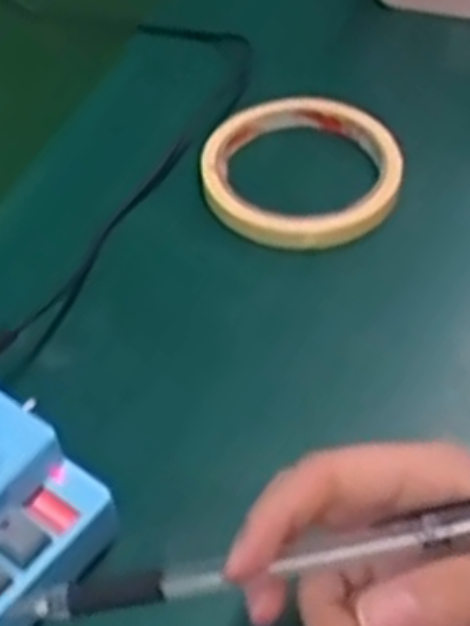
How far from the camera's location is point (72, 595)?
315mm

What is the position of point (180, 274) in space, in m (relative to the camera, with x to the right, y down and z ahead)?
(-0.024, -0.017, 0.461)

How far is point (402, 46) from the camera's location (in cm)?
60.4

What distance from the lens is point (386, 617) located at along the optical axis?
0.268 metres

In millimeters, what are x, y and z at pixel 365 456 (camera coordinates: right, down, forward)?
(38, 41, 306)

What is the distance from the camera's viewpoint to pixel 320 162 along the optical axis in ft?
1.743

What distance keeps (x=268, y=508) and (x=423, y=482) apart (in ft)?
0.151

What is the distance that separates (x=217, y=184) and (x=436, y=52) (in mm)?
193

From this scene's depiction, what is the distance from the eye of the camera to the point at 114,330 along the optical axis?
447mm

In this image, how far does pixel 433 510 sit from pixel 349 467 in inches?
1.03

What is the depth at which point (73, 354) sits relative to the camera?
1.443ft

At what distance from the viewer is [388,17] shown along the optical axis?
59.3 centimetres

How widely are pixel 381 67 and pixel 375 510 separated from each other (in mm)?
384

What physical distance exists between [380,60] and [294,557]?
394 millimetres

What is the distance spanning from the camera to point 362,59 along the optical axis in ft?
2.051

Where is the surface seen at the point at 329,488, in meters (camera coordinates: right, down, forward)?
(0.027, 0.050, 0.301)

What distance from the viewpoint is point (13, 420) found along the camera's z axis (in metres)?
0.356
